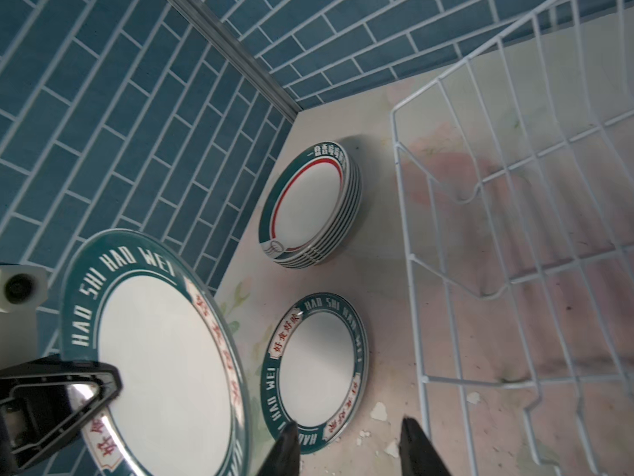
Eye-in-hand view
Taking the plate at pixel x=314, y=364 as the starting point, is the dish rack at pixel x=573, y=147 up or down in the frame? up
Which way — left or right — should the gripper slide to line up with the dish rack at pixel x=573, y=147? right
The plate at pixel x=314, y=364 doesn't move. Which way, right or left, does the dish rack at pixel x=573, y=147 need to travel in the image to reach it? left
